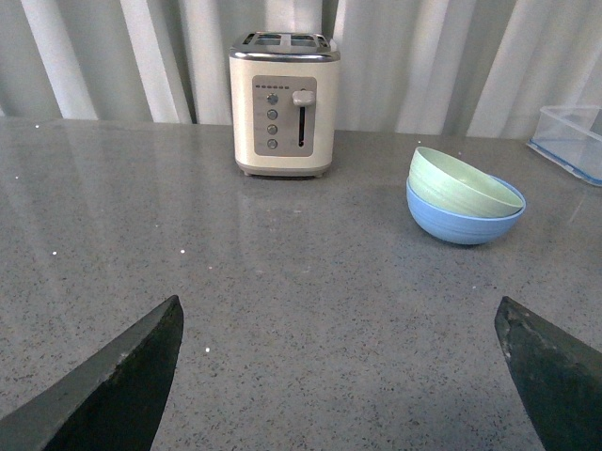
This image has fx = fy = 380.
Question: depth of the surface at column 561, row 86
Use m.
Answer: 0.742 meters

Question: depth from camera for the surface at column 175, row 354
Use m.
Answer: 0.094 meters

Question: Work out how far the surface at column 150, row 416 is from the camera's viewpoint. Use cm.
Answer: 8.3 centimeters

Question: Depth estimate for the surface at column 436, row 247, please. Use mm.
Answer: 441 millimeters

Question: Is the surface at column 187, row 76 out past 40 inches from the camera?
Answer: nope

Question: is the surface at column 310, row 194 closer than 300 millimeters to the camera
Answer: nope

